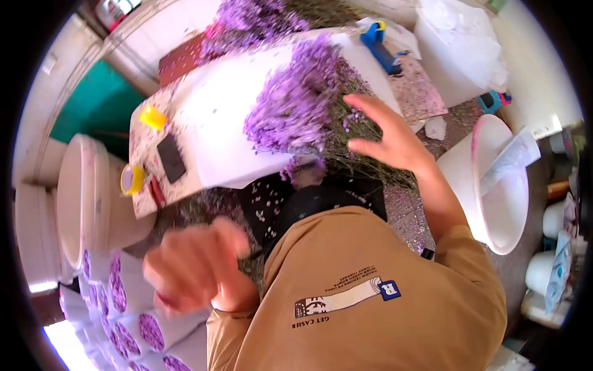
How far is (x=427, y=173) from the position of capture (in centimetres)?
25.1

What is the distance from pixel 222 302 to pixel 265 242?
267mm

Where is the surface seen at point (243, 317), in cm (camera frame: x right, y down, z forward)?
(-10.3, 21.5, 26.6)

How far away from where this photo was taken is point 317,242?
0.36m

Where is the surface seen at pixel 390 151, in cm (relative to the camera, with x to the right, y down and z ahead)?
(13.2, -6.3, 26.2)

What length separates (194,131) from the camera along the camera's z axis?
49.7 centimetres

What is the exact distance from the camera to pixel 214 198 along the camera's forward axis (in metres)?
1.03

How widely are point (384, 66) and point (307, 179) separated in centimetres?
50.3

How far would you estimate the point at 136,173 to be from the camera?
0.48 m

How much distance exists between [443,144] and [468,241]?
1.36 metres

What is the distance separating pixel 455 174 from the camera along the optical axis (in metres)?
0.79

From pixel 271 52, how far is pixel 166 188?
57.3 centimetres

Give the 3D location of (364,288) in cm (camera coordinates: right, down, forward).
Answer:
(7.9, 12.3, 21.3)

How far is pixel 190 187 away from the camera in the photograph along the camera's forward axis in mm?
485

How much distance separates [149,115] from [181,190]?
0.926ft

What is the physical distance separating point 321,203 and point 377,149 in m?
0.21

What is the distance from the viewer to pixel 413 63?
1.749 ft

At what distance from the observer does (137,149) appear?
511 mm
